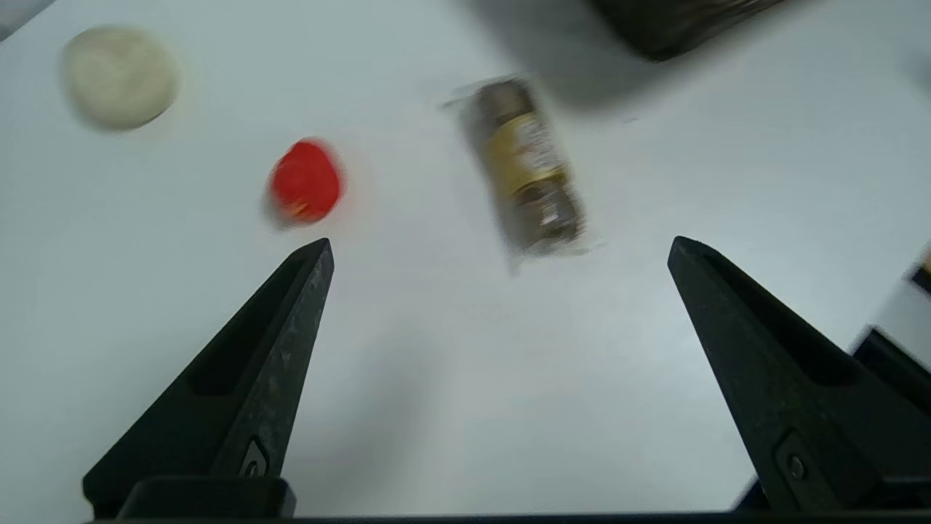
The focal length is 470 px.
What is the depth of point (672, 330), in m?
0.311
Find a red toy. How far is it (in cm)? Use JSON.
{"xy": [305, 175], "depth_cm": 29.1}
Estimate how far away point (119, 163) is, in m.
0.338
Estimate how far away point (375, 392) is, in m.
0.301
